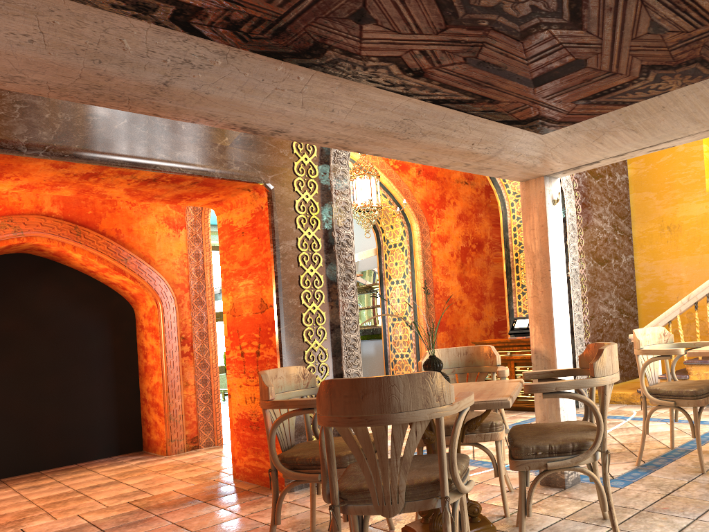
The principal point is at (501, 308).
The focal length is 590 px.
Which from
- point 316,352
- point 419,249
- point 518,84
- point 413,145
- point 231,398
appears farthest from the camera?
point 419,249

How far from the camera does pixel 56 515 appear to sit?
5.07 metres

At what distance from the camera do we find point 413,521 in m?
3.78

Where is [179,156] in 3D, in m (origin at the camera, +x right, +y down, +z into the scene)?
(-2.52, -1.19, 4.65)

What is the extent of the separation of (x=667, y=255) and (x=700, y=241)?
57 centimetres

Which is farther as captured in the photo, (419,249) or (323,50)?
(419,249)

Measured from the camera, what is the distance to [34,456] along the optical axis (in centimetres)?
704

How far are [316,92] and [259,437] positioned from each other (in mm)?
3714

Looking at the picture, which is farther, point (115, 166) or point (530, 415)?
point (530, 415)

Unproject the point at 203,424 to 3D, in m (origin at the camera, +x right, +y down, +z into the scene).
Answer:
(-3.80, 1.51, 7.70)

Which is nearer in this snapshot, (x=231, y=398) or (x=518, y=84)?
(x=518, y=84)

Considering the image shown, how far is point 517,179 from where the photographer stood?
4.67 meters

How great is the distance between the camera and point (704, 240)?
9148mm

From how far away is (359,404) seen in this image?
2566mm

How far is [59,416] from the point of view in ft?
23.8

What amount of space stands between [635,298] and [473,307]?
3.26 meters

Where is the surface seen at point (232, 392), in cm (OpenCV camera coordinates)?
(-260, 83, 584)

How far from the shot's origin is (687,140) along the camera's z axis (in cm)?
398

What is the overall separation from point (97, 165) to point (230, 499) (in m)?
2.89

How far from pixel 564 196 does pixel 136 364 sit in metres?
6.23

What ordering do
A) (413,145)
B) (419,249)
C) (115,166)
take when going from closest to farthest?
1. (413,145)
2. (115,166)
3. (419,249)

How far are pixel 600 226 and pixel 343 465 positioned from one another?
6.70 m

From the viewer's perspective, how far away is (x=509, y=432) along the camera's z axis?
365 centimetres
